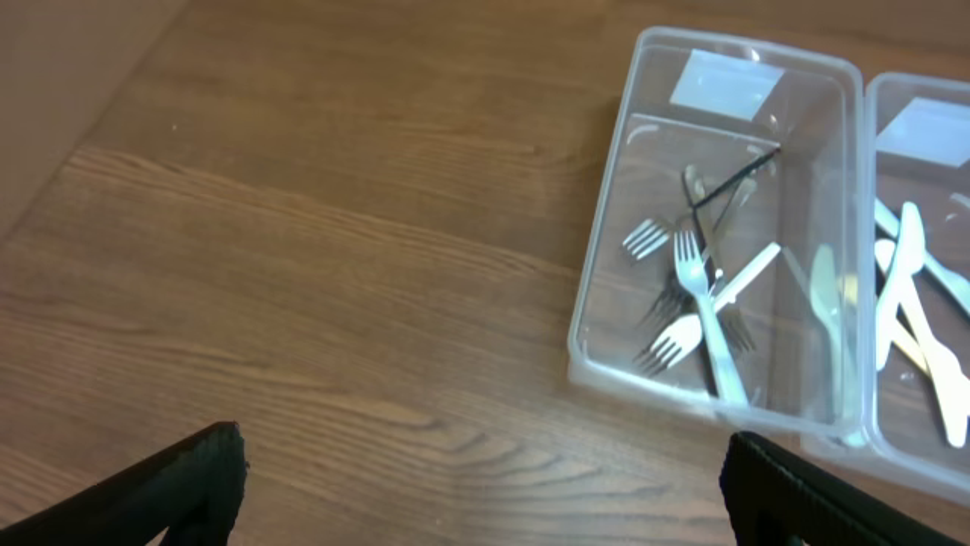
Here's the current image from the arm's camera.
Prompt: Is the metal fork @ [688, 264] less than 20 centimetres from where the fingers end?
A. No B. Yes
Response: A.

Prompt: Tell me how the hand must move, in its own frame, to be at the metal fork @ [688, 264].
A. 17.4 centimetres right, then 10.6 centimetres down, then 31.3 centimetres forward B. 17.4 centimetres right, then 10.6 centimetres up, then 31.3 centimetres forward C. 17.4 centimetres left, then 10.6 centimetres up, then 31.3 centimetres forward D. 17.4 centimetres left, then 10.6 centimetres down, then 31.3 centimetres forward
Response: A.

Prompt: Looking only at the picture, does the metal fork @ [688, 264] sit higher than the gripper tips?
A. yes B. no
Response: A.

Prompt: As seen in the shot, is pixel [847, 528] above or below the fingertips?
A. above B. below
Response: B.

